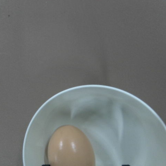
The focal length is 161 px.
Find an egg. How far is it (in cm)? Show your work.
Position in the image: (71, 147)
Edge pixels: (48, 145), (91, 145)
Size in the image = 91 - 48 = 43 px
Real size ≈ 4.2 cm
Depth = focal length * real size / size in the image = 161 * 4.2 / 43 = 15.7 cm
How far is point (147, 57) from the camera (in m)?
0.169
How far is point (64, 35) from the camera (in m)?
0.181
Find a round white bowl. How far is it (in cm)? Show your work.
Position in the image: (101, 87)
Edge pixels: (28, 125), (165, 125)
Size in the image = 165 - 28 = 137 px
Real size ≈ 13.0 cm
Depth = focal length * real size / size in the image = 161 * 13.0 / 137 = 15.3 cm
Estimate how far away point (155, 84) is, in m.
0.168
